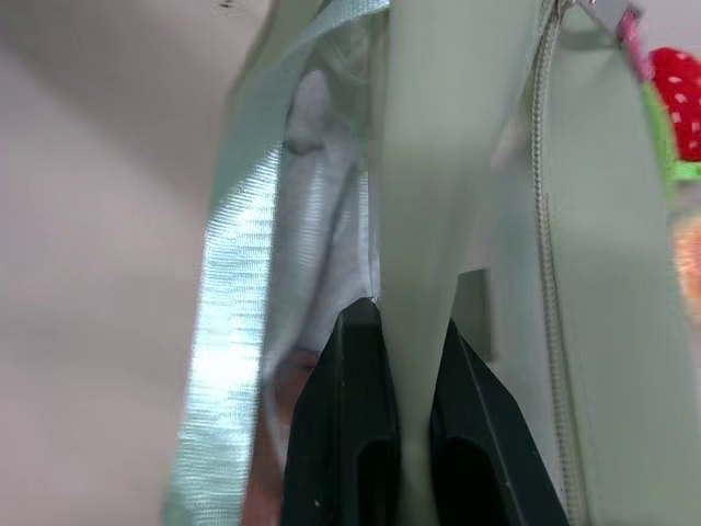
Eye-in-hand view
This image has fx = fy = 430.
Query: How far is point 394,301 from me, looking through this camera? (in millimetres) Just the number.
Result: 69
Query: Estimate the real-world distance between point 443,418 and point 425,380. (in millimetres) Just the number.
Result: 6
Query: At what distance from the camera does point 433,232 appear? (in millimetres) Just the number.
Result: 65
Query: camera to point 425,380 distance pls
(in millimetres) Just the number.
Result: 66
Query: Determine the distance from point 374,351 to point 433,232. (in millimetres) Just the number.
Result: 20
Query: Please estimate how far point 347,328 lies from point 408,349. (in millimetres) Just the number.
Result: 10
Query: Guess how far point 443,418 is from the lens. (in millimetres) Just the number.
Result: 61
